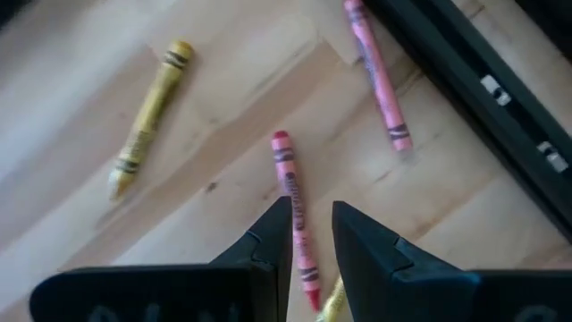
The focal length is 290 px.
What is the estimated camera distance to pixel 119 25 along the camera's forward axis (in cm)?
15.5

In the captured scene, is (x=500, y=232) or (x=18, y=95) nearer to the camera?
(x=500, y=232)

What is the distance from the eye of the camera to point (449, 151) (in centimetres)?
14.2

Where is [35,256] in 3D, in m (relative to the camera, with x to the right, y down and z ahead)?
(-0.145, 0.054, 0.162)

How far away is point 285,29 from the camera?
0.486 feet

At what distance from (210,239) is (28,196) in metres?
0.108

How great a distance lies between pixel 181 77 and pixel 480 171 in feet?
0.522

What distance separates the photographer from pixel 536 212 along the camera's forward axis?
13.9 cm

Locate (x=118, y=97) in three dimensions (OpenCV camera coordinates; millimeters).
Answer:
(-94, -35, 156)

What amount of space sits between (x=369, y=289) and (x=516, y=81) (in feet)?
0.372

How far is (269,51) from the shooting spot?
0.489 feet

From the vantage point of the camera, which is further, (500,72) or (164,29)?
(164,29)

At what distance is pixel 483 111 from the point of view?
0.421 feet

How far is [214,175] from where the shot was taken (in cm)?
15.3

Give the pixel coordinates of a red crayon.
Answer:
(295, 207)

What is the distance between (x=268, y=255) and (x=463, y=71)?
0.119 m

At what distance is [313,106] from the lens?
0.148 m
